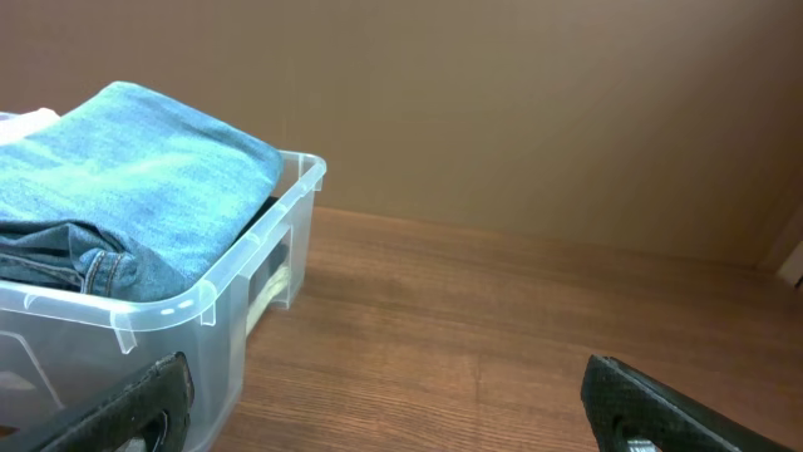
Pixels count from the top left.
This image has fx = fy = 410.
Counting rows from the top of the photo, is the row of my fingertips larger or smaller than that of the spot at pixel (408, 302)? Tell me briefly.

The row number is larger for the fingertips.

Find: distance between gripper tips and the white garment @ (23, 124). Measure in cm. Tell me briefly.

I estimate 44.7 cm.

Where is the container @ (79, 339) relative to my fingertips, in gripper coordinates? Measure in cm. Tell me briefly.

You'd move 15.8 cm left, 6.3 cm down and 8.5 cm forward.

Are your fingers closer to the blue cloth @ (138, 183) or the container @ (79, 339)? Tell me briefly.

The container is the closer one.

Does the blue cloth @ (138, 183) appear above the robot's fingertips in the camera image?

Yes.

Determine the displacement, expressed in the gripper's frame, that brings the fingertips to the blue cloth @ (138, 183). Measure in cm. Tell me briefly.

Shift 19.5 cm left, 2.7 cm down and 21.4 cm forward.

